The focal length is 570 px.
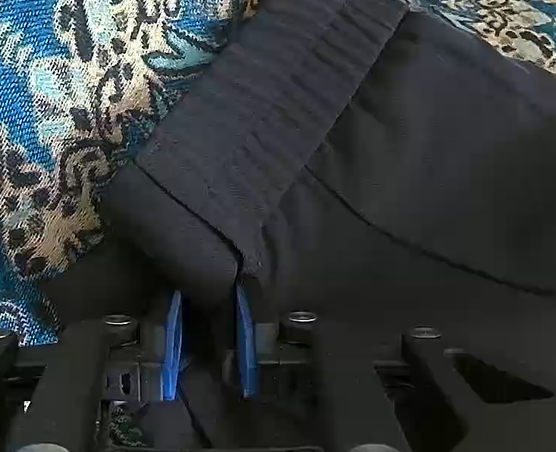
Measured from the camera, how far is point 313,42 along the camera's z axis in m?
0.188

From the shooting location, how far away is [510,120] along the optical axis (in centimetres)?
19.1

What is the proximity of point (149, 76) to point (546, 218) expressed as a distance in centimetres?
14.2

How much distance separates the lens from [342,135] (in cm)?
18.6

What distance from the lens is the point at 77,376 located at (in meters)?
0.079

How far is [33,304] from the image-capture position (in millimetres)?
158

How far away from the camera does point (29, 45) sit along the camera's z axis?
0.146 m

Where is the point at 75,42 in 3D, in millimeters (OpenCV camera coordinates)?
(-61, -55, 157)

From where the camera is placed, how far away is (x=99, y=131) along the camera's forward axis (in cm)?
16.7

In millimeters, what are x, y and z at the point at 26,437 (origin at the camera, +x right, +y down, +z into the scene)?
(-30, 27, 63)

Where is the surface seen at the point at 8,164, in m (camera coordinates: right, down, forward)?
(-0.075, -0.016, 0.146)

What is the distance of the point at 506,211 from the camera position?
0.594 ft

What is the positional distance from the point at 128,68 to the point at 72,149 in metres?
0.033

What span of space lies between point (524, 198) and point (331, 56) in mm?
83

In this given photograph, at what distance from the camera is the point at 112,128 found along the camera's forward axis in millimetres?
171

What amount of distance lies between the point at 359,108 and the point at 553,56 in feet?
0.431
